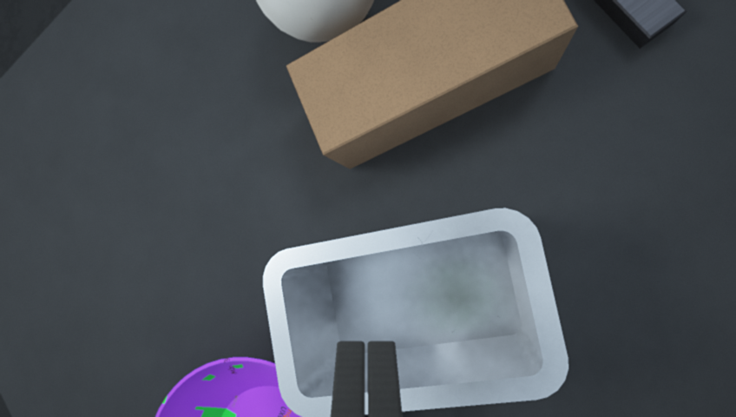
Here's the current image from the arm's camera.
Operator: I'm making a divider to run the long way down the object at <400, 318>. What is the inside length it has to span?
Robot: 4 in
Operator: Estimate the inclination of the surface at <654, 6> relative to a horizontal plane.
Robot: 0 degrees
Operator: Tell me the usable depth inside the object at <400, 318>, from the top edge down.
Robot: 2 in
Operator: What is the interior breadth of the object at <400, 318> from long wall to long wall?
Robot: 2 in
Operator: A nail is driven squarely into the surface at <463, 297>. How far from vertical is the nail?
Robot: 0 degrees
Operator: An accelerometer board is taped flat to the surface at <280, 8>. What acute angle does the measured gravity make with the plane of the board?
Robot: 27 degrees
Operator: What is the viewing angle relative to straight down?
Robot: 14 degrees
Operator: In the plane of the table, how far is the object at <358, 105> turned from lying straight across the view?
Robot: 24 degrees
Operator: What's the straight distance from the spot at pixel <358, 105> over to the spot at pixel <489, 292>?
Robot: 4 in
